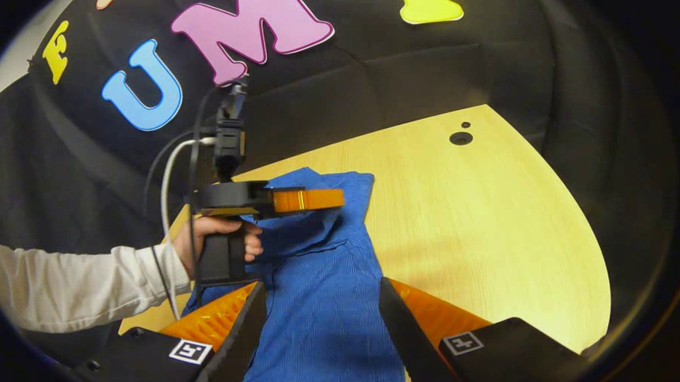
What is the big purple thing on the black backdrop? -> A letter M
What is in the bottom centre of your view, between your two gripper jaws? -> It is a piece of blue ribbed fabric, possibly a garment, lying on the table.
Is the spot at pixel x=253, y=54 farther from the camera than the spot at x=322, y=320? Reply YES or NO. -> YES
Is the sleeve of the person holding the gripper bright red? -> No, the sleeve is white or cream-coloured.
